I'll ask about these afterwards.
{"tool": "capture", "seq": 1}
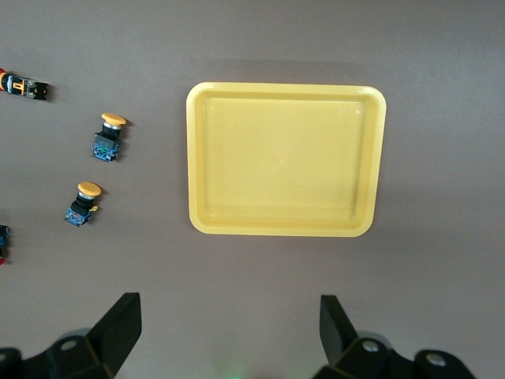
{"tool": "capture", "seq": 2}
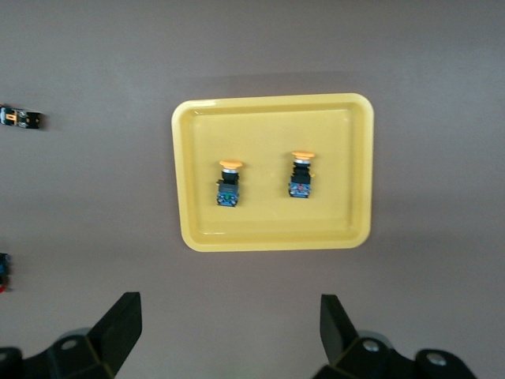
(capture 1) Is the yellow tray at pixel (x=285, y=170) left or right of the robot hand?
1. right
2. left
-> 1.
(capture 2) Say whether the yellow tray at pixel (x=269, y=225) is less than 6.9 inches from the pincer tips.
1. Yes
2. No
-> 2.
